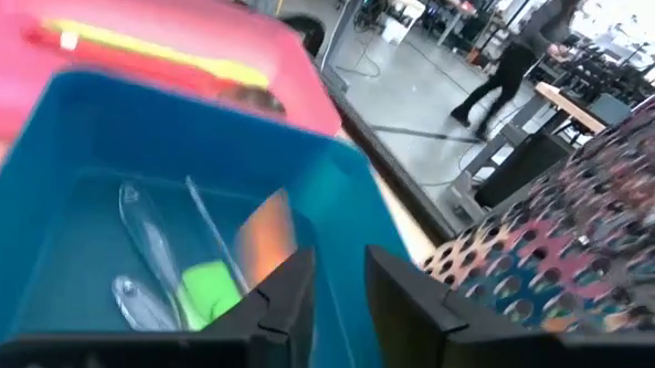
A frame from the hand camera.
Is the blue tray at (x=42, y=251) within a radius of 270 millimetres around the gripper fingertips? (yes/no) Yes.
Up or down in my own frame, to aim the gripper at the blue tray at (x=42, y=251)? Down.
